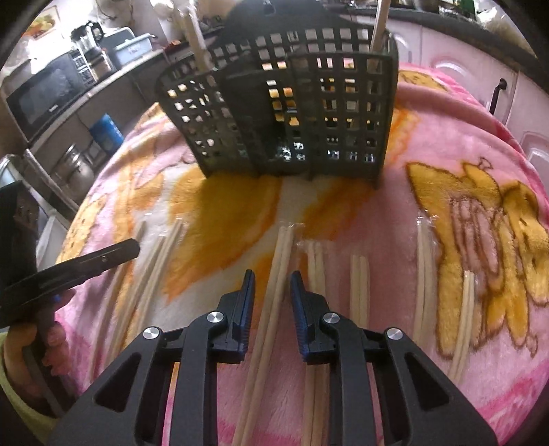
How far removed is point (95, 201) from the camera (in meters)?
0.269

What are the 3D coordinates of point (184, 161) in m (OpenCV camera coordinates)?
(-0.112, -0.080, 0.239)

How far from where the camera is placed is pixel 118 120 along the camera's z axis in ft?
3.485

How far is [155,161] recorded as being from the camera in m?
0.265

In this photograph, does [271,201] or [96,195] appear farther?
[96,195]

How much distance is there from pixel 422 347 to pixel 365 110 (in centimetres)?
15.2

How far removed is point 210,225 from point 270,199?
55 mm

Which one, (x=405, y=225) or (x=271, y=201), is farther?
(x=271, y=201)

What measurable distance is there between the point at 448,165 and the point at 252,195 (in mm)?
199

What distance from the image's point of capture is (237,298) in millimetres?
92

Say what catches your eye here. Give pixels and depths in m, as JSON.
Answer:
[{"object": "dark green slotted utensil basket", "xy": [285, 113], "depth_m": 0.132}]

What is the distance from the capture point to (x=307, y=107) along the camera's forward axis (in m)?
0.121

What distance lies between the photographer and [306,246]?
0.143 meters

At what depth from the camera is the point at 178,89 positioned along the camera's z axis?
0.413ft

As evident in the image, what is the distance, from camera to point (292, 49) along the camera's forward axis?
136mm

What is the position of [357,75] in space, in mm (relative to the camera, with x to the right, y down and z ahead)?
(48, -86, 91)

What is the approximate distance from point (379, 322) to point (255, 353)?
0.078 meters

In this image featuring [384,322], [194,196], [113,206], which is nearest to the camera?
[384,322]
